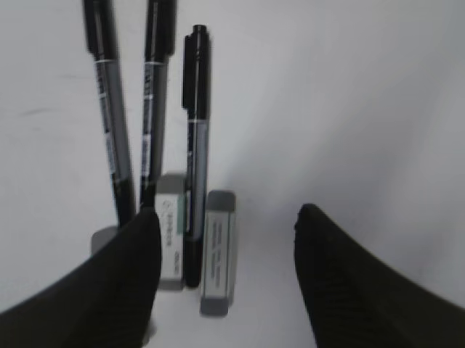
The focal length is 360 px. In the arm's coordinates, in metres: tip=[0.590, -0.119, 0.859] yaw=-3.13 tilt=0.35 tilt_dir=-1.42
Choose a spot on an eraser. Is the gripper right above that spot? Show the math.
Eraser: pixel (219, 250)
Going straight down, the gripper lands at: (235, 196)
Offset right in the image ≈ -0.008 m
Offset up in the image ≈ -0.028 m
Image right, in the arm's axes = (cos(yaw), sin(yaw)) = (cos(-3.13), sin(-3.13)) = (-1.000, -0.012)
Image up, in the arm's axes = (-sin(yaw), cos(yaw)) = (0.012, -1.000)
Move = offset right × image right + offset up × image up = -0.008 × (-1.000, -0.012) + (-0.028) × (0.012, -1.000) = (0.008, 0.028) m
Target = tip + move = (0.590, -0.119) + (0.008, 0.028) = (0.598, -0.091) m
Length of the move = √(0.008² + 0.028²) = 0.029 m
Lined up (within 0.02 m)? 0.029 ≥ 0.02, so no
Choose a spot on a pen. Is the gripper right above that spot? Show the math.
Pen: pixel (195, 130)
Going straight down, the gripper lands at: (235, 196)
Offset right in the image ≈ -0.022 m
Offset up in the image ≈ 0.036 m
Image right, in the arm's axes = (cos(yaw), sin(yaw)) = (cos(-3.13), sin(-3.13)) = (-1.000, -0.012)
Image up, in the arm's axes = (-sin(yaw), cos(yaw)) = (0.012, -1.000)
Move = offset right × image right + offset up × image up = -0.022 × (-1.000, -0.012) + 0.036 × (0.012, -1.000) = (0.022, -0.036) m
Target = tip + move = (0.590, -0.119) + (0.022, -0.036) = (0.612, -0.155) m
Length of the move = √(0.022² + (-0.036)²) = 0.042 m
Lined up (within 0.02 m)? 0.042 ≥ 0.02, so no
